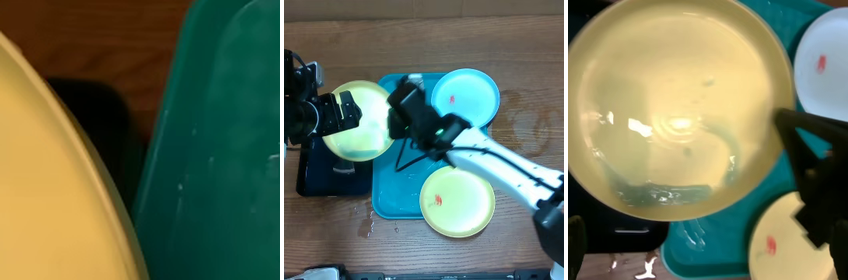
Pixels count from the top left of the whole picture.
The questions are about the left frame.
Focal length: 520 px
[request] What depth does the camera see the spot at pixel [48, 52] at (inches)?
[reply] 12 inches
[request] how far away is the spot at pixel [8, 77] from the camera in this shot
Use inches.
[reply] 5 inches
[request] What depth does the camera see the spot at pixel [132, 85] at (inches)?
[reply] 11 inches
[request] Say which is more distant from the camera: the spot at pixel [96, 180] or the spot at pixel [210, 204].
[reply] The spot at pixel [210, 204]
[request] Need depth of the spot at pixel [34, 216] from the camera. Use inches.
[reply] 5 inches
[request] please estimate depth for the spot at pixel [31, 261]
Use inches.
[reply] 5 inches
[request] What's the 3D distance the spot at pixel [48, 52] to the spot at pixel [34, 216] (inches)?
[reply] 8 inches
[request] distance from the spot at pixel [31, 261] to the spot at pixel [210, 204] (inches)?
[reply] 5 inches
